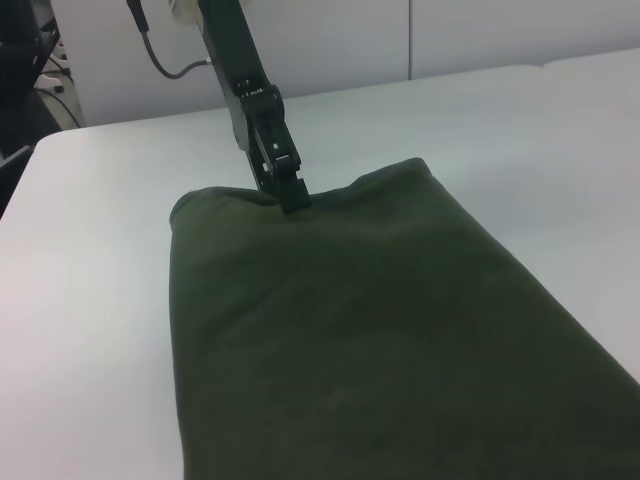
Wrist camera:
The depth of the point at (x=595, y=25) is seventy-eight centimetres.
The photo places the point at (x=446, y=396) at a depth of twenty-nine centimetres.
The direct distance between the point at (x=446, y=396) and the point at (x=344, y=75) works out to fifty-four centimetres.
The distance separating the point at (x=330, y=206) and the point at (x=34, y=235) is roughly twenty-three centimetres.
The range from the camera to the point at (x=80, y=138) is sixty-five centimetres.
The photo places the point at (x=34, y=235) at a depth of forty-seven centimetres.
